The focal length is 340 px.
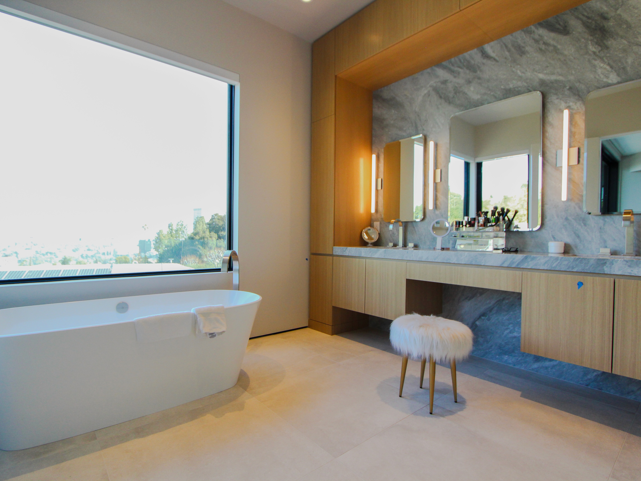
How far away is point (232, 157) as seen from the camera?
3342 millimetres

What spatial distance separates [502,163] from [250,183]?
2.24 metres

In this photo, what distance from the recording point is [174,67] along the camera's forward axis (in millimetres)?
2977

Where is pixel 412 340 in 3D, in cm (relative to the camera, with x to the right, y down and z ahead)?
(53, 58, 198)

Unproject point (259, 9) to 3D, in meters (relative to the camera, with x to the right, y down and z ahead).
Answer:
(-0.58, -2.18, 3.15)

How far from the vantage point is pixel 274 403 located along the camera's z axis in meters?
2.06

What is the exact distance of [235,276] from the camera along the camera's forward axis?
9.49ft

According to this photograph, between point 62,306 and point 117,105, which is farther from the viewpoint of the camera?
point 117,105

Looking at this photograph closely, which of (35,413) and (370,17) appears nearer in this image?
(35,413)

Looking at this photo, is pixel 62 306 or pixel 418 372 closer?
pixel 62 306

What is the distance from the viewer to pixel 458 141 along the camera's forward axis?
3.14 metres

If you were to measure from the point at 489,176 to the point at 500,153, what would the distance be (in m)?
0.20

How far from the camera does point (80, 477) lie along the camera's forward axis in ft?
4.56

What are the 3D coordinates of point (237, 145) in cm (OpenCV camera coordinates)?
(-81, -92, 323)

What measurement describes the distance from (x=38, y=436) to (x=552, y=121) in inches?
147

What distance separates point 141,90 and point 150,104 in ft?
0.40

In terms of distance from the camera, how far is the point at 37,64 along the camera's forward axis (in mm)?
2297

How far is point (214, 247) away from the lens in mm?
3229

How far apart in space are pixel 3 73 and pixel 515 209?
383 cm

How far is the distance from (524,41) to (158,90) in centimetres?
303

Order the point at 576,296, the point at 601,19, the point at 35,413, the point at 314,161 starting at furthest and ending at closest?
the point at 314,161
the point at 601,19
the point at 576,296
the point at 35,413

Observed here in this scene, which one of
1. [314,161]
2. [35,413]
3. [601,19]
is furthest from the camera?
[314,161]

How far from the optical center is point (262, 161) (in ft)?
11.1
